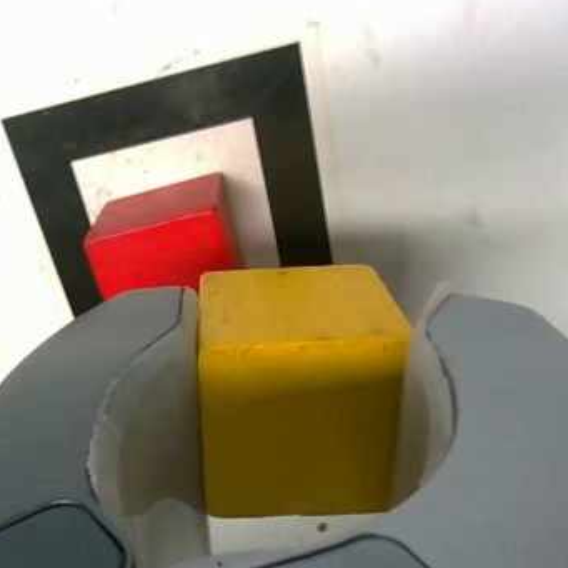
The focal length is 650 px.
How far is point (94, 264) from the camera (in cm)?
19.2
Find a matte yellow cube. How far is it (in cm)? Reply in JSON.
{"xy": [335, 403], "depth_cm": 11.4}
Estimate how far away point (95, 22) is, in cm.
19.5
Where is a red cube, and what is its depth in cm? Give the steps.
Position in the image: (160, 237)
Endpoints: (89, 261), (226, 225)
Span in pixels = sqrt((226 - 89)^2 + (261 - 225)^2) = 142 px
Real span: about 4.2 cm
Distance from the camera = focal length * real span / span in pixels = 650 * 4.2 / 142 = 19.2 cm
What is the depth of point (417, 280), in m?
0.232
